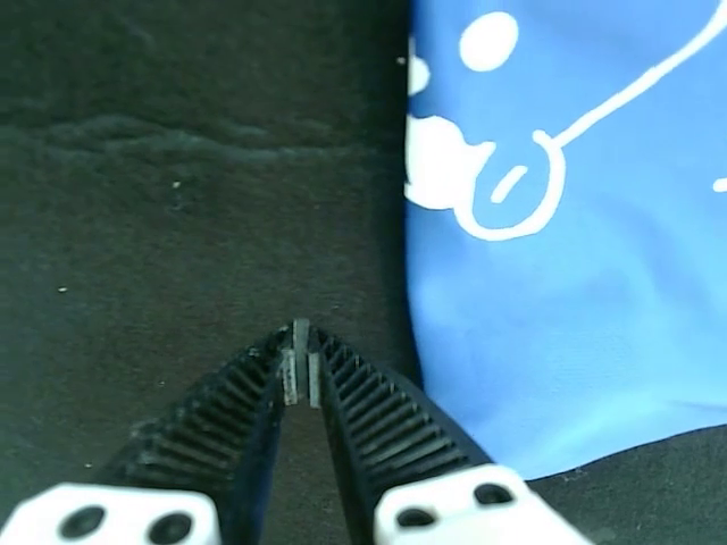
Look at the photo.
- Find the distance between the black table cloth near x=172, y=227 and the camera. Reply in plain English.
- 0.147 meters.
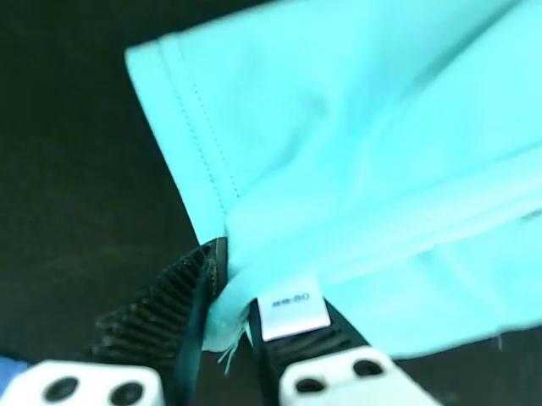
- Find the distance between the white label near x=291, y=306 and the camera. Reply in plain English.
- 0.097 meters.
